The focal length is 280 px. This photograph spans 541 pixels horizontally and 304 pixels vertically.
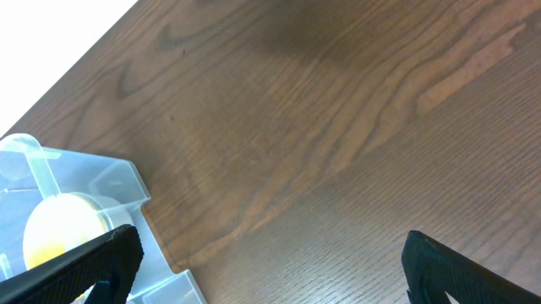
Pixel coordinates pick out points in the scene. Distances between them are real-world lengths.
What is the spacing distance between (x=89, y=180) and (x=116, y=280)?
282 millimetres

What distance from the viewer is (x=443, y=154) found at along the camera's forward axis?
10.55 inches

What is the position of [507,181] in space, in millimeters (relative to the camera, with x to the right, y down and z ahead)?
(223, 28, 253)

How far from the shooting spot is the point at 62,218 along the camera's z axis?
29.9 centimetres

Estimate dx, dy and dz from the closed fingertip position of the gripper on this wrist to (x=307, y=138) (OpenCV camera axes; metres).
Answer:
(0.044, -0.048, 0.211)

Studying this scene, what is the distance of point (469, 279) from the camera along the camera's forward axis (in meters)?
0.06

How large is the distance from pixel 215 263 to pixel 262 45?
0.27m

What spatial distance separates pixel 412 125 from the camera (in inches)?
10.90

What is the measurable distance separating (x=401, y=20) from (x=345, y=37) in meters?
0.06

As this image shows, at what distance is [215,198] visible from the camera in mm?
332

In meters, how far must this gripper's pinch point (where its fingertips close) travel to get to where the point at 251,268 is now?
0.24

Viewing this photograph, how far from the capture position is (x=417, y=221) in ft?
0.89

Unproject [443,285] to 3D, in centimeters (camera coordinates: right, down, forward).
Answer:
(4.8, 3.7, 7.4)

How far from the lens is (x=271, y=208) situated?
1.026 feet

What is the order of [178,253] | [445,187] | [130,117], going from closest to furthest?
[445,187], [178,253], [130,117]

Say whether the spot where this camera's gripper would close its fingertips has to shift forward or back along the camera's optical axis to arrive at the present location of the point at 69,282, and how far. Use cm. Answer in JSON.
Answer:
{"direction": "back", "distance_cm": 2.9}

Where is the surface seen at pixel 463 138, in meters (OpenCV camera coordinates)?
(0.190, -0.012, 0.264)

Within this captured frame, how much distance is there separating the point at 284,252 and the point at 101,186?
0.23 metres

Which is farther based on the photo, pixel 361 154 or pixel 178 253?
pixel 178 253

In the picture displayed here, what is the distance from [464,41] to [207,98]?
0.925ft

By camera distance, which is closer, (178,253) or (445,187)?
(445,187)

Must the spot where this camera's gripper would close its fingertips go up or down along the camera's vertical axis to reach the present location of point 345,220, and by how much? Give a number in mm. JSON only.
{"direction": "down", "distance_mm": 39}

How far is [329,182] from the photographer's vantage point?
0.973 ft

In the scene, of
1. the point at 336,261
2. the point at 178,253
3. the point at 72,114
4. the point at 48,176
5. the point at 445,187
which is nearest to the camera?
the point at 48,176

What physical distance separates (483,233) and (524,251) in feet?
0.11

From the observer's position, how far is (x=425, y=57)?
0.28 m

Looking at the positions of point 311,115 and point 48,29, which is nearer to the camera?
point 311,115
